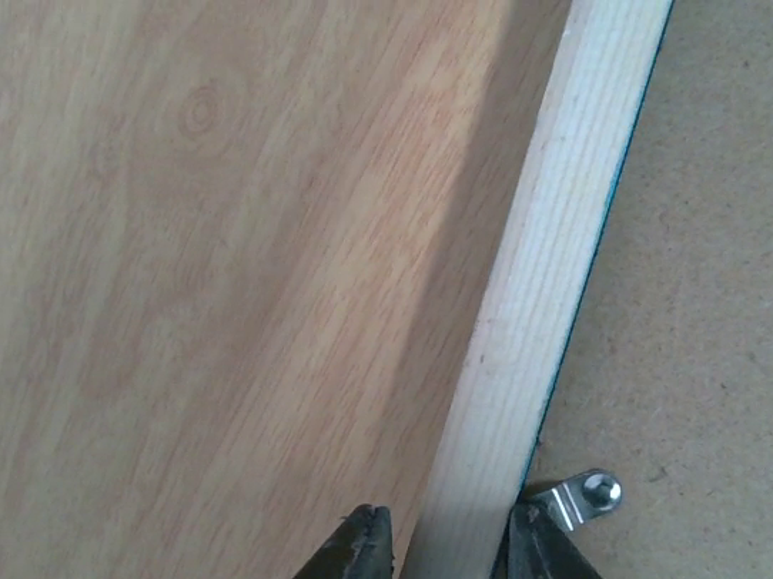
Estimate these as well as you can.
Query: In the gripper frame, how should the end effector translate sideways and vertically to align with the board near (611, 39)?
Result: right: 2.5 cm / up: 7.6 cm
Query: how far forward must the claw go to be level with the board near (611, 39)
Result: about 2.7 cm
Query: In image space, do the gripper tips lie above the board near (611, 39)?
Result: no
